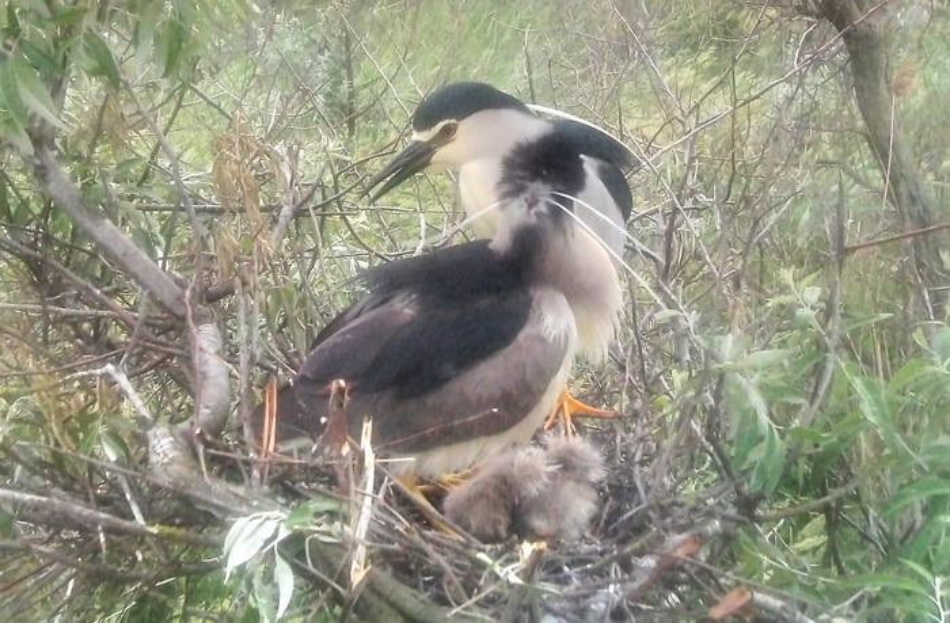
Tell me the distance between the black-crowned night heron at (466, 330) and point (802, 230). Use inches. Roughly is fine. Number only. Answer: 23
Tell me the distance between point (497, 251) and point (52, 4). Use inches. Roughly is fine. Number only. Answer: 18
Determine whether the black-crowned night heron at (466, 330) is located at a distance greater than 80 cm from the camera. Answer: yep
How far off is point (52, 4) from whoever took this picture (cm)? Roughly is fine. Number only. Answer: 142
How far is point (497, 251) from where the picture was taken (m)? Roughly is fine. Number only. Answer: 1.59
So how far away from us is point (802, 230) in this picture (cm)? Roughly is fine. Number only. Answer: 195
